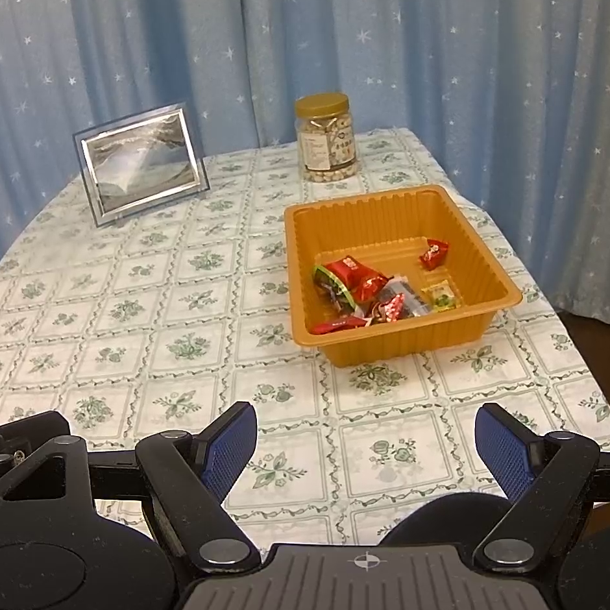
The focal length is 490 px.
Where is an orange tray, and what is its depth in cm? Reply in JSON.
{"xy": [379, 228], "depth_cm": 65.2}
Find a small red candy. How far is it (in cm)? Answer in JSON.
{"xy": [433, 257], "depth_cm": 59.6}
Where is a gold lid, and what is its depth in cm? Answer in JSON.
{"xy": [318, 105], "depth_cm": 77.8}
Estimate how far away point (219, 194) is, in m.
0.834
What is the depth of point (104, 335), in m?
0.547
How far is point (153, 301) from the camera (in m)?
0.597
